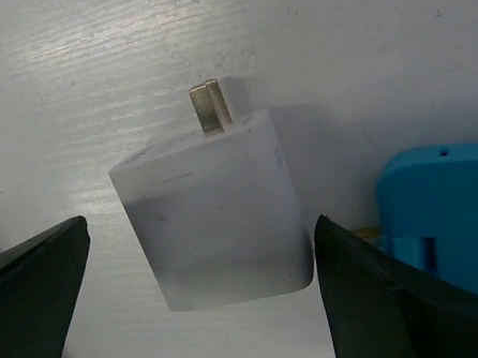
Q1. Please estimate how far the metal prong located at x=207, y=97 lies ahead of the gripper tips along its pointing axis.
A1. Around 21 mm.

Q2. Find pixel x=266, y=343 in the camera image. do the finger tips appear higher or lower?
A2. Higher.

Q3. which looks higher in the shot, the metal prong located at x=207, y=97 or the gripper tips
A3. The metal prong located at x=207, y=97.

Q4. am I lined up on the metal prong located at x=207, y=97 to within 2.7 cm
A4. No.

